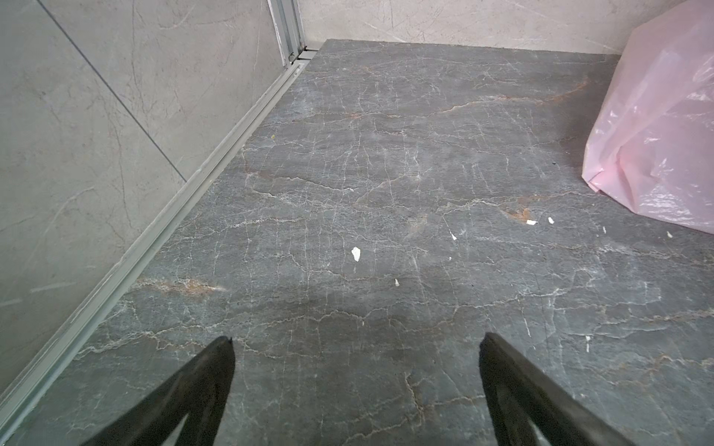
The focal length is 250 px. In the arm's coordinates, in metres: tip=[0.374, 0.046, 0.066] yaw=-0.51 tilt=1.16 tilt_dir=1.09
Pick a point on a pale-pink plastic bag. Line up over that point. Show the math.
Pale-pink plastic bag: pixel (648, 163)
Where the gripper would land: (362, 380)
Offset right in the picture ~ 0.209 m
Offset up in the picture ~ 0.114 m
Picture right, in the arm's axes = (cos(yaw), sin(yaw)) = (cos(-0.51), sin(-0.51)) = (0.873, -0.488)
Picture up, in the arm's axes = (-sin(yaw), cos(yaw)) = (0.488, 0.873)
Move = offset right * picture right + offset up * picture up = 0.209 * (0.873, -0.488) + 0.114 * (0.488, 0.873) = (0.238, -0.002) m
Target = tip + move = (0.374, 0.046) + (0.238, -0.002) = (0.612, 0.044) m
Distance to move = sqrt(0.238**2 + (-0.002)**2) = 0.238 m
Lined up before moving (within 0.02 m)? 0.238 >= 0.02, so no
